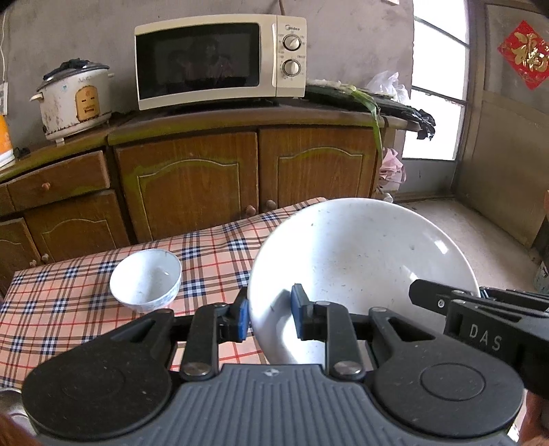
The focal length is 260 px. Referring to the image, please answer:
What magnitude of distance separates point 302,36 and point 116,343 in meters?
0.764

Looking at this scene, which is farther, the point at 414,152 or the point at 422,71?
the point at 414,152

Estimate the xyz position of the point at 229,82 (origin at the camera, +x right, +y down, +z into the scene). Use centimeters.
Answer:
(-11.8, -40.5, 58.7)

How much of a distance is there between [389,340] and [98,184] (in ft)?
2.305

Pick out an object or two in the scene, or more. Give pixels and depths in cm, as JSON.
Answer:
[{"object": "checked tablecloth", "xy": [69, 302], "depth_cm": 38.7}, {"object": "large white plate", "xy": [364, 261], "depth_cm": 19.0}, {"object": "rice cooker", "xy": [74, 100], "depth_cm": 52.2}, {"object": "wooden cabinet", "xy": [240, 172], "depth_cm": 66.0}, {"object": "small white bowl", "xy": [146, 280], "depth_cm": 42.8}, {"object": "microwave", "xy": [220, 60], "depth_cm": 54.7}]

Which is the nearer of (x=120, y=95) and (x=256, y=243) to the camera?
(x=256, y=243)

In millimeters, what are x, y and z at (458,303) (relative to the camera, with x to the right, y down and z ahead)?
(95, 35, 103)

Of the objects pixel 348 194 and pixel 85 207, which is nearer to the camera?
pixel 85 207

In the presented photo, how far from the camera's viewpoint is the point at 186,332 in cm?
9.5

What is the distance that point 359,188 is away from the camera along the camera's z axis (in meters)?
0.789

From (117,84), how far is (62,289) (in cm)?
86.2

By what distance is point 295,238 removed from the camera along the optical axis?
0.179 meters

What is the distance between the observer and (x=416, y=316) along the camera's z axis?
0.160 meters

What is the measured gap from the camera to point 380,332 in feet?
0.259

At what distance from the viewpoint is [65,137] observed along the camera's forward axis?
573mm

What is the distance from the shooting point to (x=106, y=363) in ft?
0.183

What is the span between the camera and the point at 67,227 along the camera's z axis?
593mm

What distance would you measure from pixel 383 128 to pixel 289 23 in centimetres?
42.8
